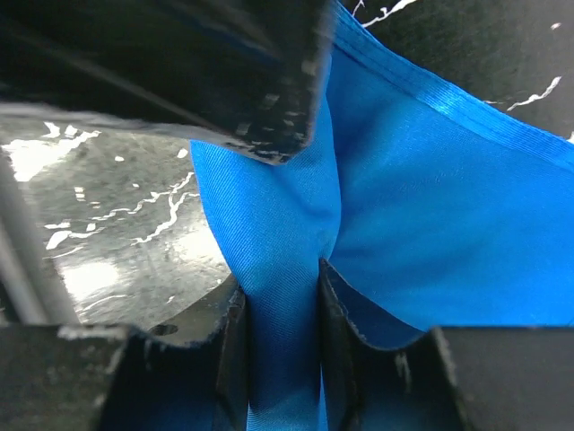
| pixel column 319, row 248 camera depth | 5 in |
| nearest to cam (pixel column 9, row 156|pixel column 481, row 53) | Pixel column 481, row 53 |
| pixel column 499, row 40 vs pixel column 119, row 228 farther | Pixel column 119, row 228 |
| pixel column 467, row 248 distance to camera | 6 in |
| estimated 3D distance, pixel column 119, row 228 to pixel column 467, row 248 | 6 in |
